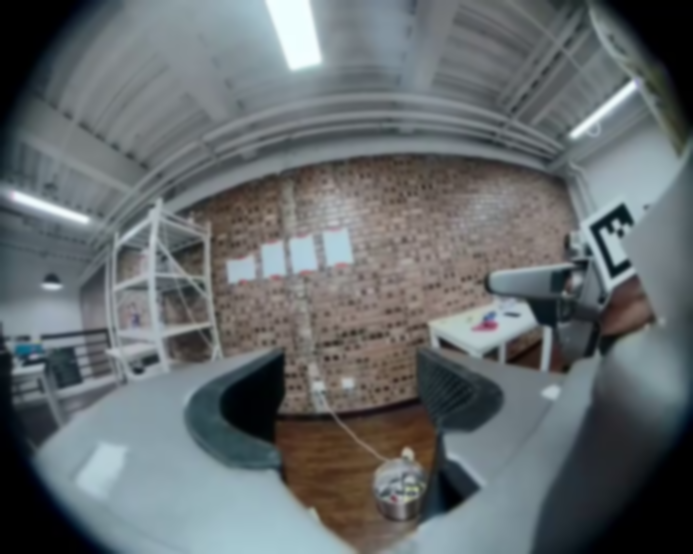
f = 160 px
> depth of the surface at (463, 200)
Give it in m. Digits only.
1.34
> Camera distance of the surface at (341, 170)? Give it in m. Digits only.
1.37
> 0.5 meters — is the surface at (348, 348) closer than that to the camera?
no
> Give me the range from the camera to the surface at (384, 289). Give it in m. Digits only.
1.26
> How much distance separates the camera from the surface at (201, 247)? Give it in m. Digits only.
1.30
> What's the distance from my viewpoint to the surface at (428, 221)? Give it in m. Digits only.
1.32
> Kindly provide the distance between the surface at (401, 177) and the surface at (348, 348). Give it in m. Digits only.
1.56
